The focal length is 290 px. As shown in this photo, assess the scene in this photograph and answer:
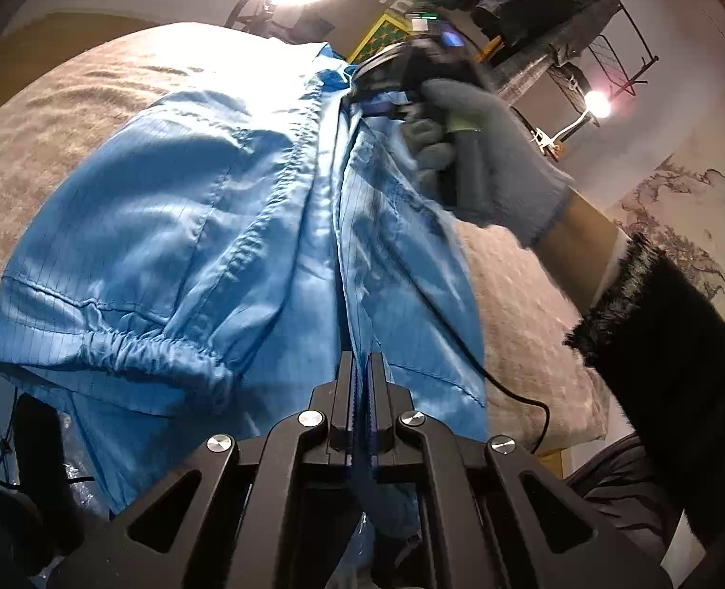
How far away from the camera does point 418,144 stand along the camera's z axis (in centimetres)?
20.2

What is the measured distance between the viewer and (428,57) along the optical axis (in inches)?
6.35

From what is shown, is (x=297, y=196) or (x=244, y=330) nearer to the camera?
(x=244, y=330)

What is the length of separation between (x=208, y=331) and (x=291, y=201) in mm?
94

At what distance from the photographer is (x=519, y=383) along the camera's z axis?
260mm

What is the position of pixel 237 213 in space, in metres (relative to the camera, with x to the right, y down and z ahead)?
(-0.072, -0.046, 0.153)

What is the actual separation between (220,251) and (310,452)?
10.4 cm

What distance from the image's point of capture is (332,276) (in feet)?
0.511

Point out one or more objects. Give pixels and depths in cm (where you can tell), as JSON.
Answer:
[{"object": "grey glove", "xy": [494, 162], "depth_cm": 16.9}, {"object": "blue garment", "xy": [191, 234], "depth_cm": 12.6}, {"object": "black cable", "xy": [457, 338]}, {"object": "black furry sleeve", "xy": [662, 319]}]

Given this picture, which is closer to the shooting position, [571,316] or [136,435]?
[136,435]

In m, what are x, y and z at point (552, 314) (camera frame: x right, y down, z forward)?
(0.330, 0.036, 0.432)

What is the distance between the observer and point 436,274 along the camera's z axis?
203mm

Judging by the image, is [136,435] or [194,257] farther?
[194,257]

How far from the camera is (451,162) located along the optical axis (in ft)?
0.611

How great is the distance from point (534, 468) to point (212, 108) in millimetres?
284

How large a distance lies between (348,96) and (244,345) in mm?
284

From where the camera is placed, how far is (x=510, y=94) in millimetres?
780

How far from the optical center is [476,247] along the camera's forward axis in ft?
1.116
